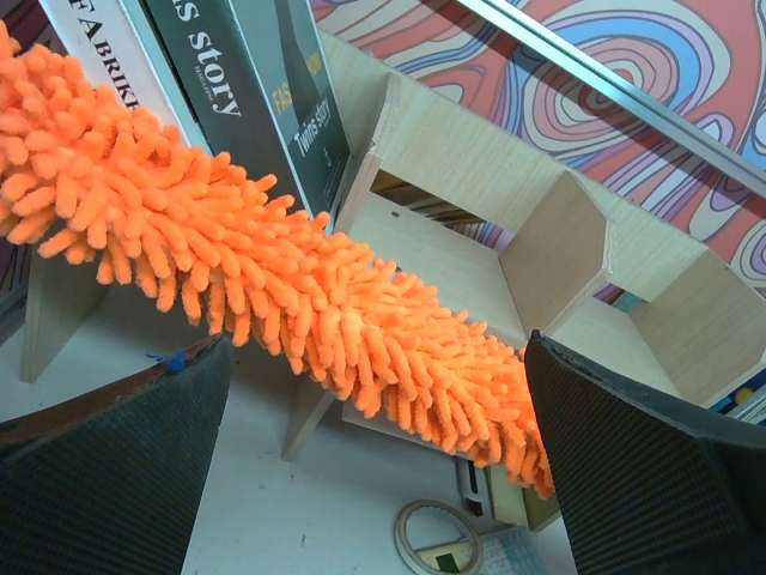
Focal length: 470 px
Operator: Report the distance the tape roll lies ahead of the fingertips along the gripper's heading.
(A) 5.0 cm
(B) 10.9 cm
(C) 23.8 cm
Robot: (A)
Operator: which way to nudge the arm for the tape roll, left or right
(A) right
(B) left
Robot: (A)
